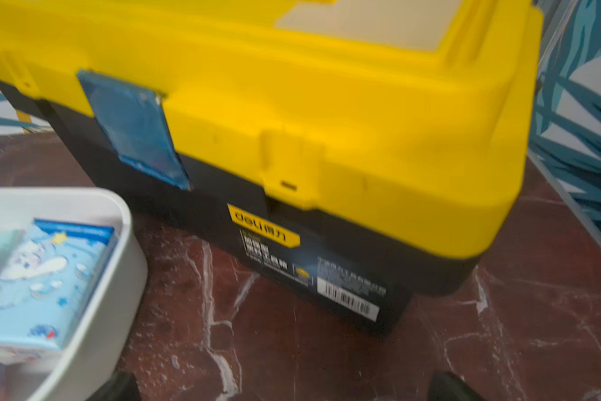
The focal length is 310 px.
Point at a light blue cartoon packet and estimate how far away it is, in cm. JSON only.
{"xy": [35, 300], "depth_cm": 17.7}
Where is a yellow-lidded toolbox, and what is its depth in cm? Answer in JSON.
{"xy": [293, 97], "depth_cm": 11.7}
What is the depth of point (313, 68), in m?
0.11
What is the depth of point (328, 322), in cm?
23.2
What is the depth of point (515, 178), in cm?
9.7
